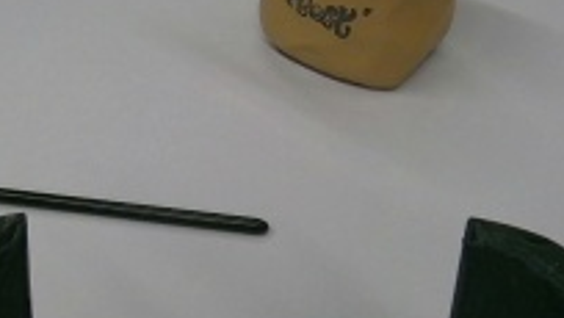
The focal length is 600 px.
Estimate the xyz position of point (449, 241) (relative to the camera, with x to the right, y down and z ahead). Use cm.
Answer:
(5.6, 2.9, 21.6)

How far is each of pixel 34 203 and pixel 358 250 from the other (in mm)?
120

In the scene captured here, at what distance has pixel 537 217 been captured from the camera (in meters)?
0.226

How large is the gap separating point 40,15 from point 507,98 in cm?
23.0

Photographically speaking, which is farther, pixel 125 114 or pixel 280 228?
pixel 125 114

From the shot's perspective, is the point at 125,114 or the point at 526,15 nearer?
the point at 125,114

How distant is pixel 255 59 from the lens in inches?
11.26

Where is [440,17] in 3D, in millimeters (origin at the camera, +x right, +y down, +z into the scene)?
(63, -57, 264)

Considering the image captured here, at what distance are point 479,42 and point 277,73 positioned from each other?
0.097 metres

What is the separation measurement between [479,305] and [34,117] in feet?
0.692

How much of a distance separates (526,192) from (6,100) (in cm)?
21.7

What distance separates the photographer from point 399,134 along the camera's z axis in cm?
25.4

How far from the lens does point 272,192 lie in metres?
0.227

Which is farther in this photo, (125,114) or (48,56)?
(48,56)

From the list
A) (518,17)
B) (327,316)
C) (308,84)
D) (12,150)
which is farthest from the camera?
(518,17)

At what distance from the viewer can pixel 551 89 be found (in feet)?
0.916

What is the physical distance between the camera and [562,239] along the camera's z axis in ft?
0.722

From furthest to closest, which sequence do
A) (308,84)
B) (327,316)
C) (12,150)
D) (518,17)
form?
(518,17) → (308,84) → (12,150) → (327,316)

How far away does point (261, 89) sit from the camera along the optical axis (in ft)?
0.888

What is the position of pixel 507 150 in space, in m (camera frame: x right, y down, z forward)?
(0.085, -0.002, 0.250)

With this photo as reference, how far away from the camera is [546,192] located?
235mm

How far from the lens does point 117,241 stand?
207 millimetres
